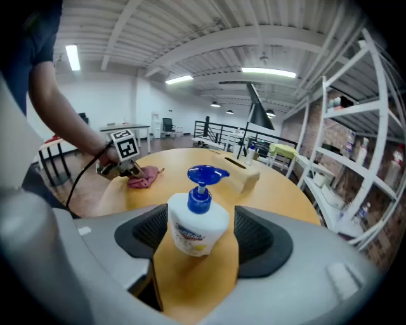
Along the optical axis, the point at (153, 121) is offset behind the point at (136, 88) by 1.04 m.
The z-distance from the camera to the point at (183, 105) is 4.48 m.
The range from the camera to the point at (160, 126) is 3.88 m.
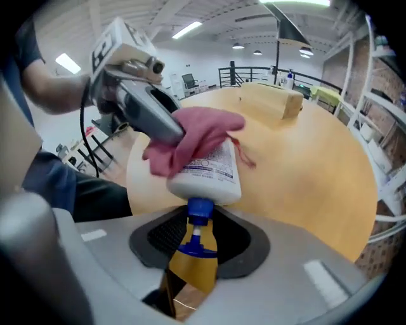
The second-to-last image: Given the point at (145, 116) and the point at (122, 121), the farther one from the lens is the point at (145, 116).
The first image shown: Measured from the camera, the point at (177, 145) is 3.52 m away.
